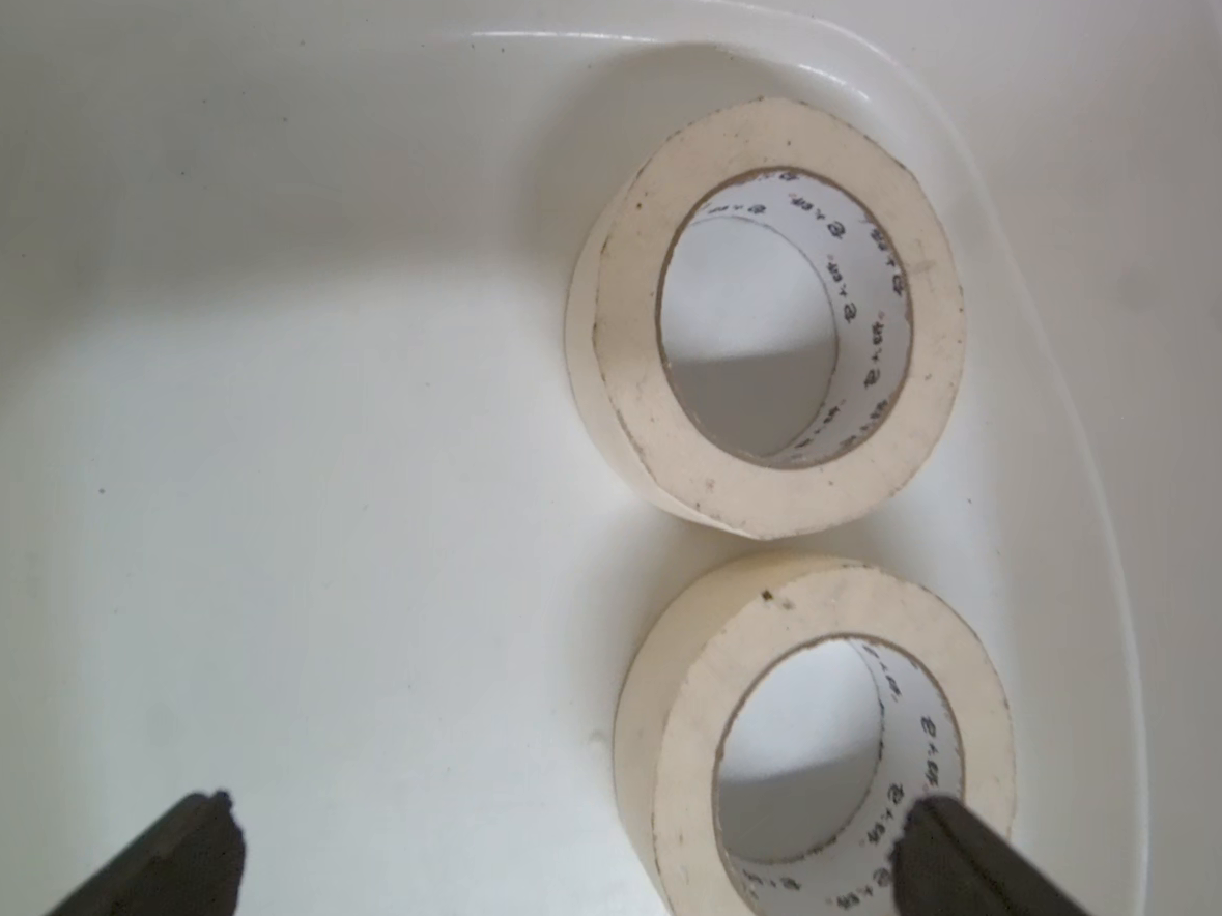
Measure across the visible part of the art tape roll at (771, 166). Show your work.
Physical size ≈ 11.5 cm
Opposite edges: (611, 199), (927, 456)
Size in pixels = √((927 − 611)² + (456 − 199)²) = 407 px
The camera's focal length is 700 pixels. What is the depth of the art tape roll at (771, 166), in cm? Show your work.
Depth = focal length × physical size / size in pixels = 700 × 11.5 / 407 = 19.8 cm
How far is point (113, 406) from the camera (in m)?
0.191
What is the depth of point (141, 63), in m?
0.189
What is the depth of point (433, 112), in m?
0.210
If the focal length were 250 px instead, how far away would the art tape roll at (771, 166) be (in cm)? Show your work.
Depth = focal length × physical size / size in pixels = 250 × 11.5 / 407 = 7.1 cm
